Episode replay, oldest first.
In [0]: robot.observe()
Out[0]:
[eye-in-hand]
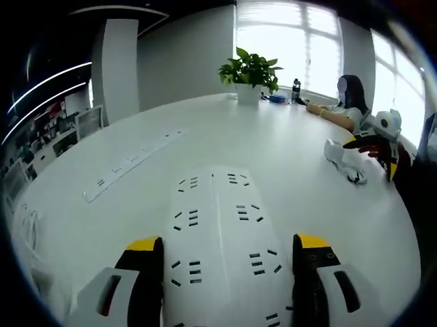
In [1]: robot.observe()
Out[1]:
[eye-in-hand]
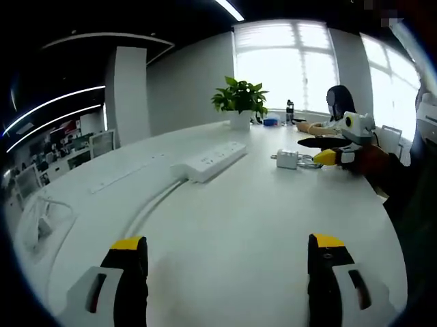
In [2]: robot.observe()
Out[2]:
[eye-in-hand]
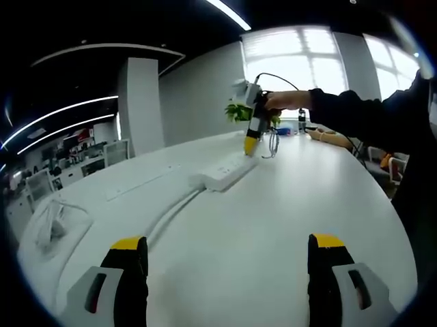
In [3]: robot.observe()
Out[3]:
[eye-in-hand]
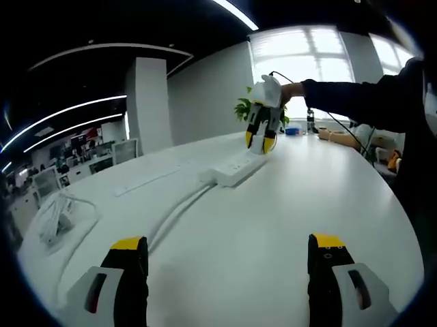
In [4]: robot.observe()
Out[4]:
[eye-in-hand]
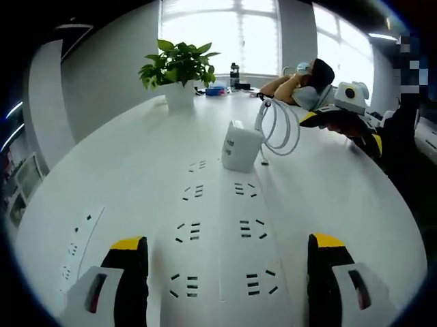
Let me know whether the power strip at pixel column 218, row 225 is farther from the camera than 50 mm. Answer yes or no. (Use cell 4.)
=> Yes
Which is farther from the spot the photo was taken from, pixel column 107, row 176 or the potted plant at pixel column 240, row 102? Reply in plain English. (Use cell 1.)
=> Of pixel column 107, row 176 and the potted plant at pixel column 240, row 102, the camera is farther from the potted plant at pixel column 240, row 102.
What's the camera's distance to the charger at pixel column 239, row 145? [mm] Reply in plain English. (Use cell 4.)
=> The charger at pixel column 239, row 145 is at a depth of 148 mm.
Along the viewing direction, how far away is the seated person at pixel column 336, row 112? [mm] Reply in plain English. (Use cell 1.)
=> Judging by eye, the seated person at pixel column 336, row 112 is 693 mm from the camera.
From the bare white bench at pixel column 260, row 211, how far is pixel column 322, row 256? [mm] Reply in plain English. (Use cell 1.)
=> The distance from the bare white bench at pixel column 260, row 211 to pixel column 322, row 256 is 121 mm.
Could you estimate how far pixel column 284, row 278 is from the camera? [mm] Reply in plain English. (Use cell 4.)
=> Measured from the camera, pixel column 284, row 278 is 75 mm away.
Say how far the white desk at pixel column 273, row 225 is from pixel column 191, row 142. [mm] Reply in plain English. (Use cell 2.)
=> The distance of the white desk at pixel column 273, row 225 from pixel column 191, row 142 is about 940 mm.
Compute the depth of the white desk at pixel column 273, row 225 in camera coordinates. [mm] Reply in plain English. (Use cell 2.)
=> The camera's distance to the white desk at pixel column 273, row 225 comes out to 168 mm.
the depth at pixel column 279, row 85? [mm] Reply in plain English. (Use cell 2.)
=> Pixel column 279, row 85 sits 1933 mm from the camera.
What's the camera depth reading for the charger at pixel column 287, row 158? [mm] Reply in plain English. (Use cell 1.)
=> The camera is separated from the charger at pixel column 287, row 158 by 288 mm.
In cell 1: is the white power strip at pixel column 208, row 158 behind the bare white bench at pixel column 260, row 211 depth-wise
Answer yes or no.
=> Yes
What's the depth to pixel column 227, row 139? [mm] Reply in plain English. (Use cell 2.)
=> The range from the camera to pixel column 227, row 139 is 981 mm.
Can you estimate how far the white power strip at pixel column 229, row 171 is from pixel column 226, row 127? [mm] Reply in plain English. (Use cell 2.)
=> From pixel column 226, row 127 to the white power strip at pixel column 229, row 171 it is 2427 mm.
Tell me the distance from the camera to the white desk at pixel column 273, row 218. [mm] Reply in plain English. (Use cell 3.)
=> The picture puts the white desk at pixel column 273, row 218 at a depth of 172 mm.
